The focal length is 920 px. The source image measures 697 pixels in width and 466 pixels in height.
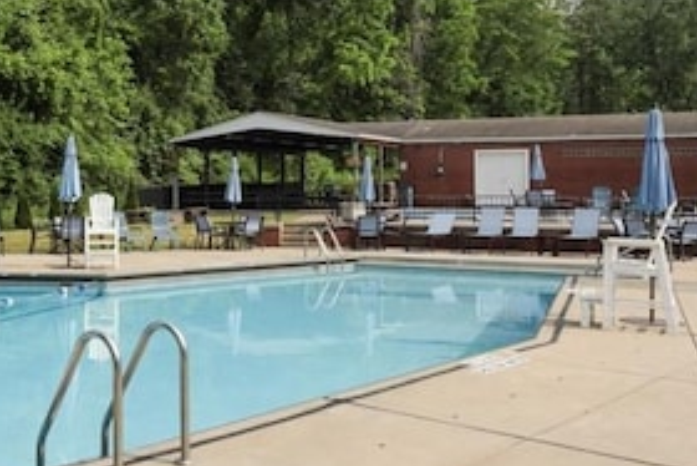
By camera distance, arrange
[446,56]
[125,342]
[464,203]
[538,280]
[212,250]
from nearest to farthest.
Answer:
[125,342]
[538,280]
[212,250]
[464,203]
[446,56]

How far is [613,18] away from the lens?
4580cm

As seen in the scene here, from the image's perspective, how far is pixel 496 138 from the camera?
103 feet

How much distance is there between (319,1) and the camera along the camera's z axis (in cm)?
3920

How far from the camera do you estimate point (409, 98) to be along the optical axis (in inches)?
1642

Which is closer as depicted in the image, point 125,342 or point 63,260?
point 125,342

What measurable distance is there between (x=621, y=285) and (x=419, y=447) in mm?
9340

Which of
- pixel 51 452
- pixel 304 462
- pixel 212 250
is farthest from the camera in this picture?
pixel 212 250

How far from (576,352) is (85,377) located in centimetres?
434

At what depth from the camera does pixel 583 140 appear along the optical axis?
30.7 m

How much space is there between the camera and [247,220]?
2091 centimetres

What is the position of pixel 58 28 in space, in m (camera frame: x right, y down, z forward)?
(-9.33, -6.59, 28.32)

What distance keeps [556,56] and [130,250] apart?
29724 mm

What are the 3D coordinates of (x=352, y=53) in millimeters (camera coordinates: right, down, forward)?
(117, -7341, 37696)

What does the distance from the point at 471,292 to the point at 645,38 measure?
3319cm

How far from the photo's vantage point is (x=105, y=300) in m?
13.6

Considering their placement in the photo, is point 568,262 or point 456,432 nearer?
point 456,432

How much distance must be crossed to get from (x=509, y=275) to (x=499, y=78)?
3009cm

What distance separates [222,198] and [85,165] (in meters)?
4.44

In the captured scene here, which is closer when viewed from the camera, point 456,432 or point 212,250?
point 456,432

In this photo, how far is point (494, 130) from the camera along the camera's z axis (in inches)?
1272

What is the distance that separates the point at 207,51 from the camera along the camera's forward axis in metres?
35.4

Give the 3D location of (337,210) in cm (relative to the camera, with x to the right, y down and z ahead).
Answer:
(-36, -64, 2566)
